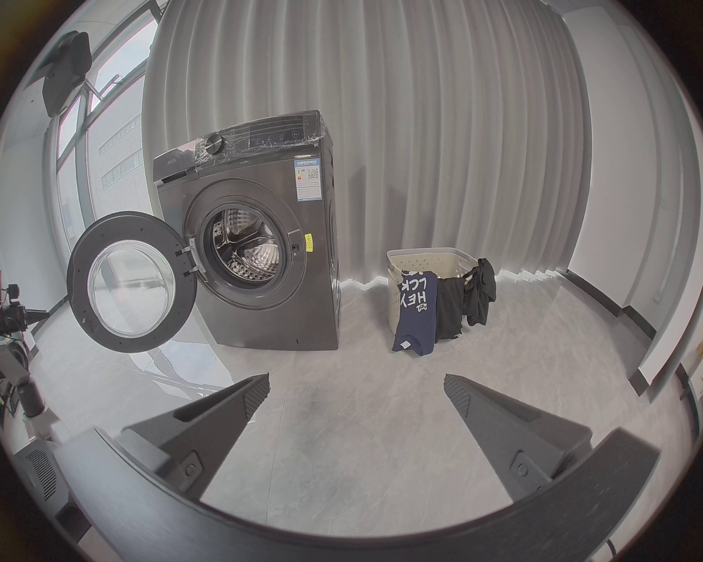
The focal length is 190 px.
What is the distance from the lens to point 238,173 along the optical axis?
17.34 inches

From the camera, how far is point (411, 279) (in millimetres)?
612

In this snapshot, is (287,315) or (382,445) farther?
(287,315)

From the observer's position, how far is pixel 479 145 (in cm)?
84.1

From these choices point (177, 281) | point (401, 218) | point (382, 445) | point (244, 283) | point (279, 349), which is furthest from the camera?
point (401, 218)

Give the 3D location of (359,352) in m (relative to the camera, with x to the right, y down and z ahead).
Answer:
(0.030, 0.308, 0.788)

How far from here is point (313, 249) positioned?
560 mm

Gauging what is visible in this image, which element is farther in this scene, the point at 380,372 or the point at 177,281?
the point at 380,372

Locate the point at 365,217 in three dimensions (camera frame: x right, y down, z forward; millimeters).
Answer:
(74, -353, 1033)

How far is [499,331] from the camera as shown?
821mm

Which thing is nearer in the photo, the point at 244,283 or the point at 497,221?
the point at 244,283

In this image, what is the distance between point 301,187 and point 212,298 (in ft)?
1.812

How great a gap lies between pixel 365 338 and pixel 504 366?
63.5 centimetres

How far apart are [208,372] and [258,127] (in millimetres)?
926

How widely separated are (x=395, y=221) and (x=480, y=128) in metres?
0.785

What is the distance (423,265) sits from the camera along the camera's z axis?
894 mm

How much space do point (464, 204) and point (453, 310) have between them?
73.7 cm

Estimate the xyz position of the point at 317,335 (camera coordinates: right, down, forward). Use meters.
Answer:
(-0.135, 0.218, 0.733)

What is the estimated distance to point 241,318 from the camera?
693mm

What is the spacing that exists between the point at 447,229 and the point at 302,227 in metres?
0.990

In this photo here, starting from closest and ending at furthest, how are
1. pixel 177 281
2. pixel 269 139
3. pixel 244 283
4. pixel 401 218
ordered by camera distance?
1. pixel 269 139
2. pixel 177 281
3. pixel 244 283
4. pixel 401 218

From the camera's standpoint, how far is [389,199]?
106.0 cm

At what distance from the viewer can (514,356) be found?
67.2 cm
